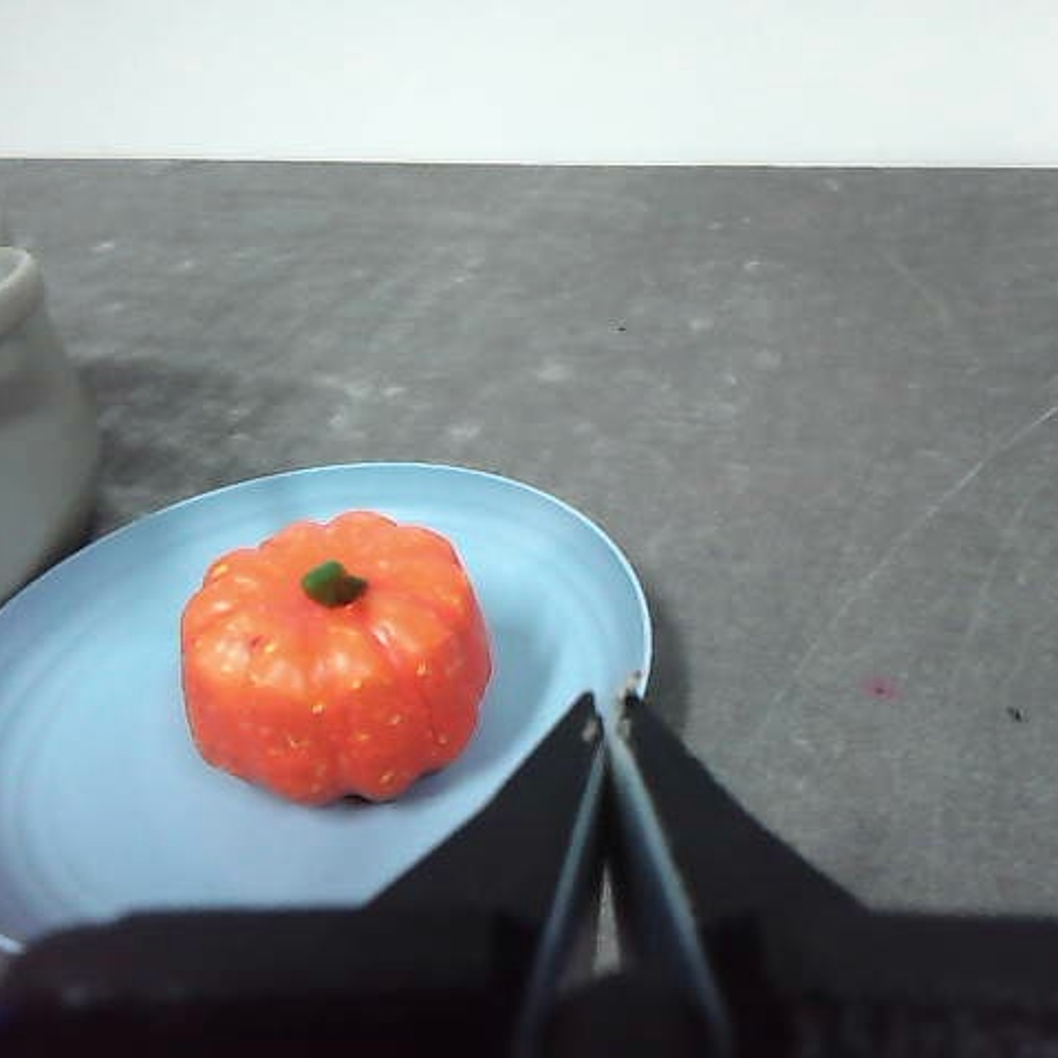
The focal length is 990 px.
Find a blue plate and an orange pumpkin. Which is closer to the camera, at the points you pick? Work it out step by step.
Blue plate: at (65, 803), depth ≈ 26.9 cm
Orange pumpkin: at (338, 662), depth ≈ 23.7 cm
Comparison: 23.7 < 26.9
Closer to the camera: orange pumpkin
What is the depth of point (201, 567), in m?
0.343
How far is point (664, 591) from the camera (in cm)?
33.5
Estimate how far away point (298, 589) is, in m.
0.253
